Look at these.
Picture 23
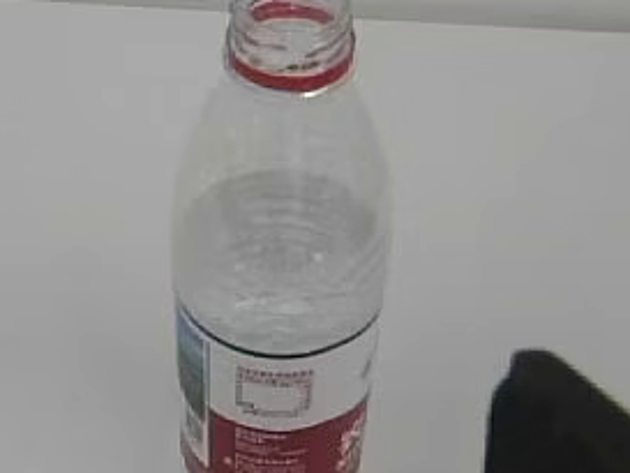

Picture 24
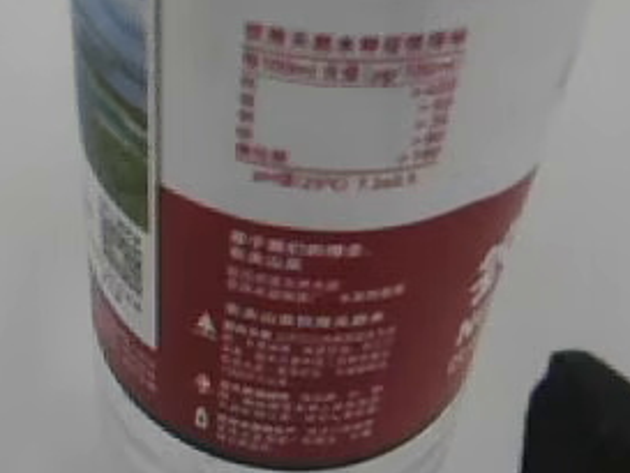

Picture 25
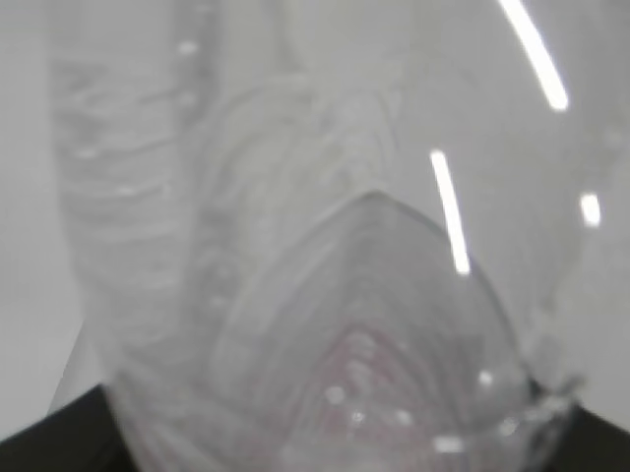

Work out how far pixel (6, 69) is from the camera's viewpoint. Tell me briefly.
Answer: Around 38.3 cm.
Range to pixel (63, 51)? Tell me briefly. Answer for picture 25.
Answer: 41.6 cm.
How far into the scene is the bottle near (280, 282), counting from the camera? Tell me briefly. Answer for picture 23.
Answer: The bottle near (280, 282) sits about 30.3 cm away.
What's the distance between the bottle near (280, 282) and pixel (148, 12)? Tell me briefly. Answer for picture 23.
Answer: Close to 35.2 cm.
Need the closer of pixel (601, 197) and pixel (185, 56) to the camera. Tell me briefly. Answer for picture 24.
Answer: Pixel (185, 56) sits closer.
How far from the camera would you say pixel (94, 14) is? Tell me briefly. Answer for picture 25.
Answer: Maybe 42.2 cm.
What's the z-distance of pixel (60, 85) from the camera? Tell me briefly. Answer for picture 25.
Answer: Pixel (60, 85) sits about 42.0 cm away.
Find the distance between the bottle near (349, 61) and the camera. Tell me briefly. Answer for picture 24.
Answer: Somewhere near 11.0 cm.
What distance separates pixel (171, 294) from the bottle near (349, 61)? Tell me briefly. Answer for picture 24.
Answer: I get 4.7 cm.
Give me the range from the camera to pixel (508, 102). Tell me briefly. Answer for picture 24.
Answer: I'd estimate 12.3 cm.
